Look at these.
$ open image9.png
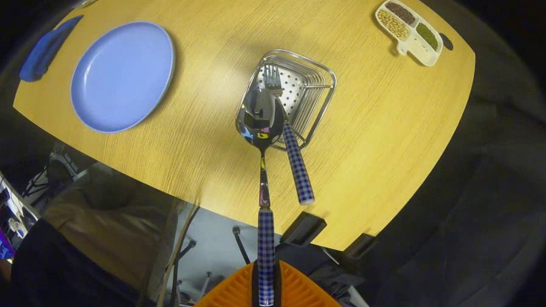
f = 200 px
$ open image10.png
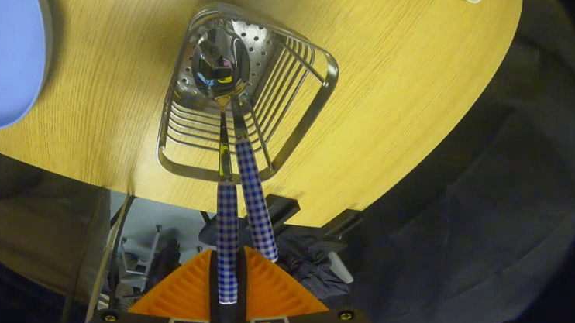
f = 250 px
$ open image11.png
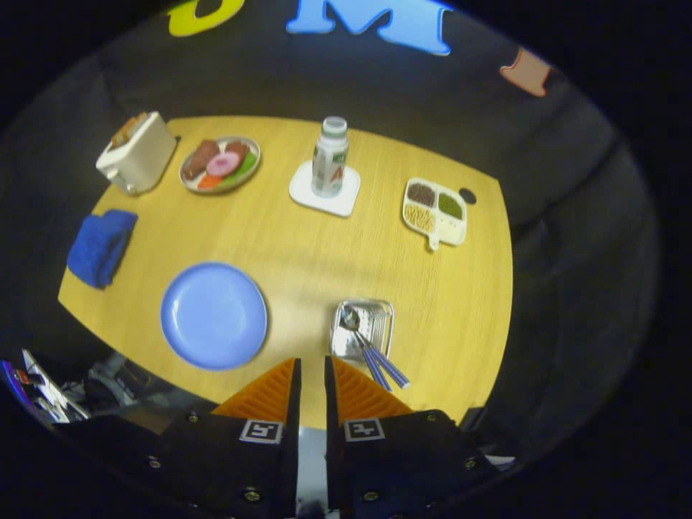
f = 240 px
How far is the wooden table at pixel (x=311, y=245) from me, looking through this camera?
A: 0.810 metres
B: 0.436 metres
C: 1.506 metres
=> B: 0.436 metres
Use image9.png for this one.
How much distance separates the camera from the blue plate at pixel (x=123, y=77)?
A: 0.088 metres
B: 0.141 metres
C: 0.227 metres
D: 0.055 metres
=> C: 0.227 metres
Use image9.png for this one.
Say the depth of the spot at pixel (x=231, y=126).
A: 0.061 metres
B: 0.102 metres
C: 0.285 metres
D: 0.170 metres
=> C: 0.285 metres
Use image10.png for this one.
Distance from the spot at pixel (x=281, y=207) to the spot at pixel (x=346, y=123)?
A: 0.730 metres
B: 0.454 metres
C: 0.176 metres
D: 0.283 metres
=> C: 0.176 metres
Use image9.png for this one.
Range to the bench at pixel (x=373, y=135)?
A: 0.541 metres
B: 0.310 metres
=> B: 0.310 metres
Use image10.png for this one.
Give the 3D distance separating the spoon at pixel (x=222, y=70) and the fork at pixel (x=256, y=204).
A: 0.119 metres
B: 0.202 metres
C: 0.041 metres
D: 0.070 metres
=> A: 0.119 metres
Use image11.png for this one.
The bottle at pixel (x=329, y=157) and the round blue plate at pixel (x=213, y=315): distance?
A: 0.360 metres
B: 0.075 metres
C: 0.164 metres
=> A: 0.360 metres
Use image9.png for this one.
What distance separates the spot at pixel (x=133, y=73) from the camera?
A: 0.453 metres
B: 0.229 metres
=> B: 0.229 metres
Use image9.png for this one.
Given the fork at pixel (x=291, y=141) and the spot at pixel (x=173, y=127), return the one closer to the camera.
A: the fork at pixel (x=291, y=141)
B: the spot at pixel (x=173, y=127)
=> A: the fork at pixel (x=291, y=141)
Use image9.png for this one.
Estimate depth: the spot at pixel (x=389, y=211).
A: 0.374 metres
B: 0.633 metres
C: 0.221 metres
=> A: 0.374 metres
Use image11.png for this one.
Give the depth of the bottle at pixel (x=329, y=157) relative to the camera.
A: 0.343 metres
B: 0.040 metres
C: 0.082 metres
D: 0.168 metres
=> A: 0.343 metres
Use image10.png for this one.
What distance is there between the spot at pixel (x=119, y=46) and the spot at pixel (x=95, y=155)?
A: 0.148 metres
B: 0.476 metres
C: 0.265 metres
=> A: 0.148 metres
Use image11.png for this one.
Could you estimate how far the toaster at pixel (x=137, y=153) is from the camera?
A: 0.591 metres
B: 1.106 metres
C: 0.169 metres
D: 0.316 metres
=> D: 0.316 metres
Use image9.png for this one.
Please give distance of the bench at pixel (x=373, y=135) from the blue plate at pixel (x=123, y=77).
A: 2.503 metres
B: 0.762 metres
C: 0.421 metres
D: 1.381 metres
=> C: 0.421 metres
